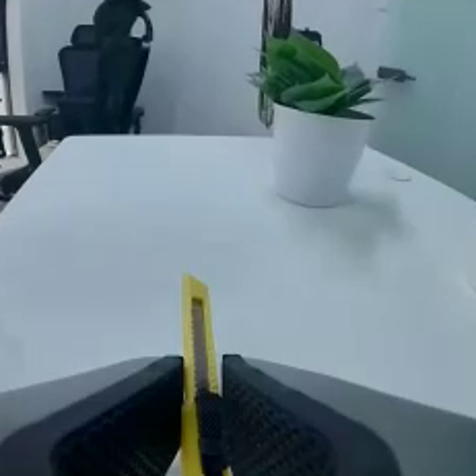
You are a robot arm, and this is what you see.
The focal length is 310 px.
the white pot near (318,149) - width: 8.2 cm
